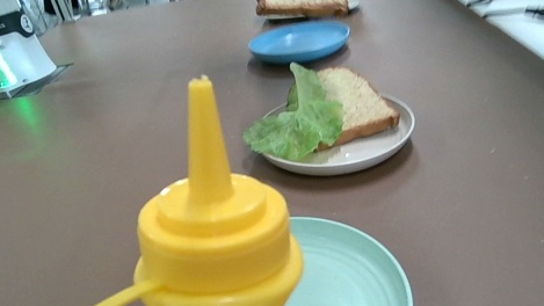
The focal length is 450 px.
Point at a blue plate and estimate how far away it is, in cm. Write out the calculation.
Location: (320, 42)
Opposite edges: (251, 51), (348, 34)
Apparent size = √((348 − 251)² + (51 − 34)²) = 98 px
Physical size ≈ 18.9 cm
Distance = focal length × physical size ÷ apparent size = 450 × 18.9 ÷ 98 = 86.8 cm
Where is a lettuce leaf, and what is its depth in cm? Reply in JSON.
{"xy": [289, 135], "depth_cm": 53.2}
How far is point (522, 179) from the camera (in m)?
0.45
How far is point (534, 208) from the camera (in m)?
0.42
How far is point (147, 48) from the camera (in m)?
1.10
